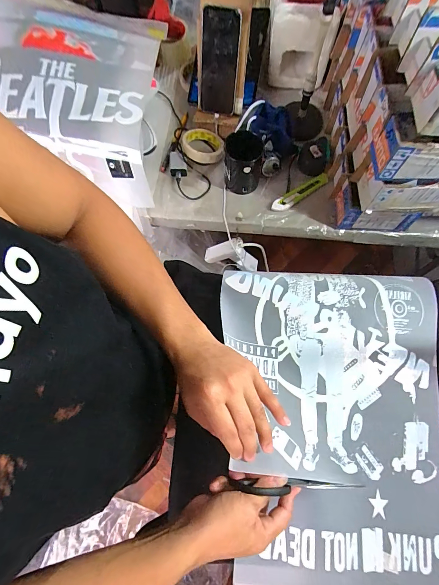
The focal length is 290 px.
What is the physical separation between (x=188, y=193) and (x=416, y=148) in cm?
46.0

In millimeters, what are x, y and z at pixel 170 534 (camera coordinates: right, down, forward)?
(-49, 245, 271)

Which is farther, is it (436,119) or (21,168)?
(436,119)

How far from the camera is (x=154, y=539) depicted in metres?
0.271

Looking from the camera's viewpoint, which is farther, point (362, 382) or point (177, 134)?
point (177, 134)

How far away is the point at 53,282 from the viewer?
23.0 cm

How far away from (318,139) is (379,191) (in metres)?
0.267

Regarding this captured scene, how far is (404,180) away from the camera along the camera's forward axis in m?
0.490

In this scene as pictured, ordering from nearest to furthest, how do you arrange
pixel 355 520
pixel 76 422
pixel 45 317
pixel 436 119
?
pixel 45 317
pixel 76 422
pixel 355 520
pixel 436 119

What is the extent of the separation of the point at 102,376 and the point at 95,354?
0.024 meters

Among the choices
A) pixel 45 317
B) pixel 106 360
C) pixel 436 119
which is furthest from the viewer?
pixel 436 119

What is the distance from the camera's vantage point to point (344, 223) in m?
0.625

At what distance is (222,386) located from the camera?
271 millimetres

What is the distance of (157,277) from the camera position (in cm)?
34.5

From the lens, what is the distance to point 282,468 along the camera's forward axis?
1.026 feet

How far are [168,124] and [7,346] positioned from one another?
74.3 cm

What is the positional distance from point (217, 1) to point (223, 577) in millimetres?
1728

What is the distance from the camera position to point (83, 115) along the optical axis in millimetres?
569

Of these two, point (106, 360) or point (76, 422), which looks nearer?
point (76, 422)

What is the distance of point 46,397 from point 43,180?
187 mm

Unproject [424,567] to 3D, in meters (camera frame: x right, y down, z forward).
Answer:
(0.264, 0.353, 0.318)

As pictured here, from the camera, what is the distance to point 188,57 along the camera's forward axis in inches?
35.21

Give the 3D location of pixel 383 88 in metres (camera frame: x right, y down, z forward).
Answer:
(0.257, -0.314, 0.463)
